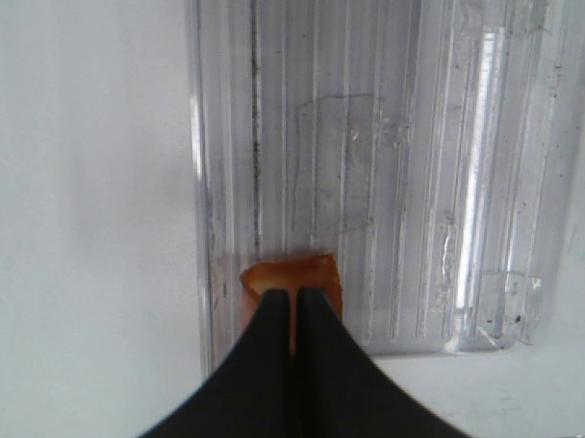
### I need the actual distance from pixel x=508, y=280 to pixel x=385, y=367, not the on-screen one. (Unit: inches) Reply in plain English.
The actual distance between pixel x=508, y=280 and pixel x=385, y=367 is close to 2.4in.

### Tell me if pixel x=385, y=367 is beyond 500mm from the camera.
Nope

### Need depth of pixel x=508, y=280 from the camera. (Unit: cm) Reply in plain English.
Pixel x=508, y=280 sits 19.7cm from the camera.

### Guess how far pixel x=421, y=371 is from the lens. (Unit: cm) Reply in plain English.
Seen from the camera, pixel x=421, y=371 lies at a depth of 20.6cm.

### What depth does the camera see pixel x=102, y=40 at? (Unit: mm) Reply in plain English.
Relative to the camera, pixel x=102, y=40 sits at a depth of 155mm.

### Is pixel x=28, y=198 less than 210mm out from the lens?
Yep

